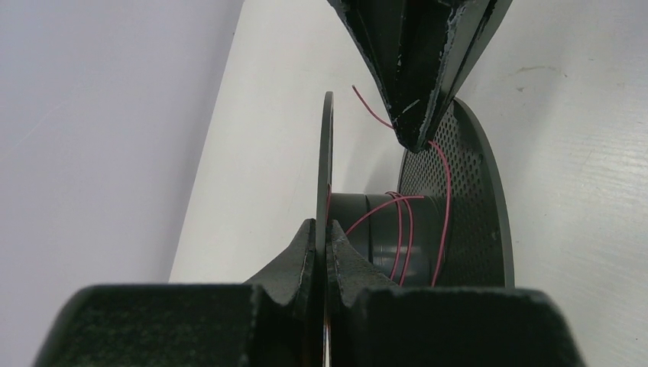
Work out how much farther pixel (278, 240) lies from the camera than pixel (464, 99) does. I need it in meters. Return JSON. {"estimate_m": 0.142}
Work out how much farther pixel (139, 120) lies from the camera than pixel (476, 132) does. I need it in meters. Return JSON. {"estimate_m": 0.383}
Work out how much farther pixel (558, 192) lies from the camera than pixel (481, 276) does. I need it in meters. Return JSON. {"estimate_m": 0.099}
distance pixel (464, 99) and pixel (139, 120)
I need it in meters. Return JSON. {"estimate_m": 0.485}
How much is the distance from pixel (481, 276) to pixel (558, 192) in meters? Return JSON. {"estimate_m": 0.145}
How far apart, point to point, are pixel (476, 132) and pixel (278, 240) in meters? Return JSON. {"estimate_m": 0.328}
